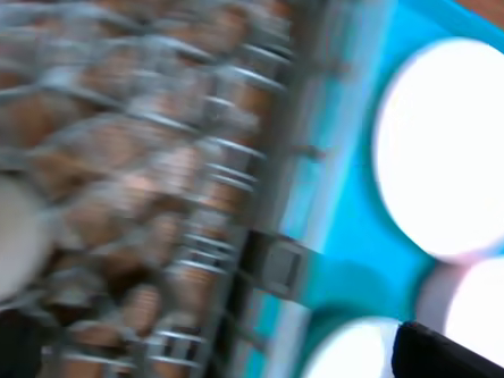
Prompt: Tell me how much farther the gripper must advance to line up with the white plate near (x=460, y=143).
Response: 25.9 cm from the fingertips.

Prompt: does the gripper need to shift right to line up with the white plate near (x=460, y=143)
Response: Yes.

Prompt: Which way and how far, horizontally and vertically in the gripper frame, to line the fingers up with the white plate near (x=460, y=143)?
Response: Shift 22.4 cm to the right and 2.5 cm down.

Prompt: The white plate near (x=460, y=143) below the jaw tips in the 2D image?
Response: No.

